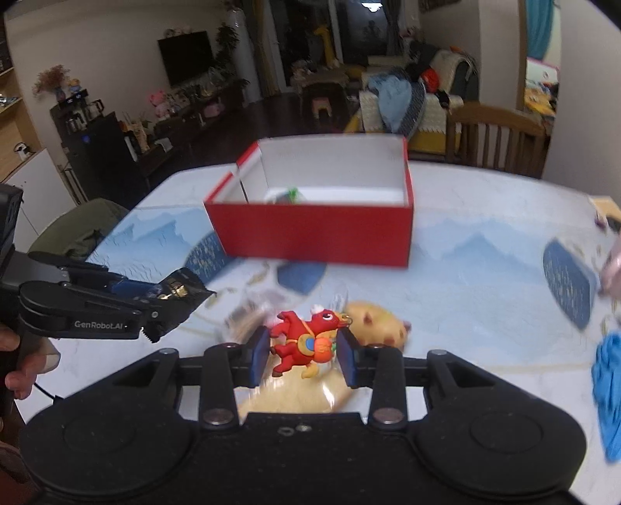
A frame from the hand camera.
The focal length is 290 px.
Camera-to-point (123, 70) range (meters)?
2.034 m
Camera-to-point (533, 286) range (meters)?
0.320 m
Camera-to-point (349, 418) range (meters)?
0.057 m
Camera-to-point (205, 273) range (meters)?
0.442 m
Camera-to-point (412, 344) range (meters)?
0.306 m
